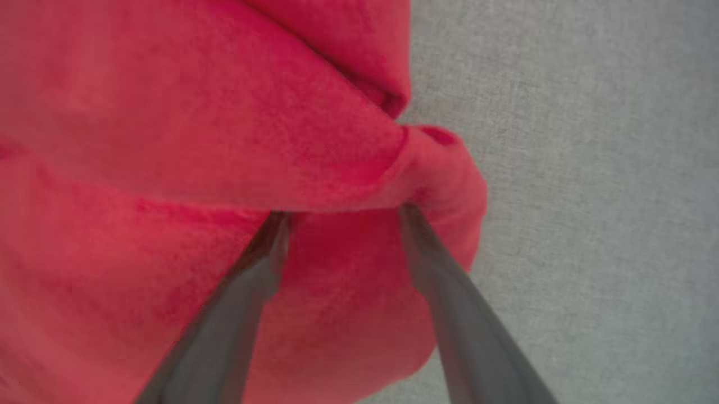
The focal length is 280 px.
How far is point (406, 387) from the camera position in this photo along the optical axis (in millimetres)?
117

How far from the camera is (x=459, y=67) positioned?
0.361 feet

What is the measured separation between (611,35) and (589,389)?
0.524 feet

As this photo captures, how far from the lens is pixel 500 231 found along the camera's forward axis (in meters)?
0.11

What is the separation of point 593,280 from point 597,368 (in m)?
0.04

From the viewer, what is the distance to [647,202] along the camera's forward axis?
0.12 meters

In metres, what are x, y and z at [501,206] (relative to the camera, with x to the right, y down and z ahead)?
(0.059, 0.005, 0.112)

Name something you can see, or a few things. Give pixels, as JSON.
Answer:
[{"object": "garment", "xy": [196, 140]}]

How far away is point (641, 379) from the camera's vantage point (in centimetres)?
12.0

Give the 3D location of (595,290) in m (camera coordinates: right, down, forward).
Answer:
(0.104, 0.042, 0.116)

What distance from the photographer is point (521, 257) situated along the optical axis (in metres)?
0.11

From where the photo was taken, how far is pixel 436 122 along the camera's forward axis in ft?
0.36

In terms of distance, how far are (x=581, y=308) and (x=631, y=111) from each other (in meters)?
0.09

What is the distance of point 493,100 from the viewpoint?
0.11m
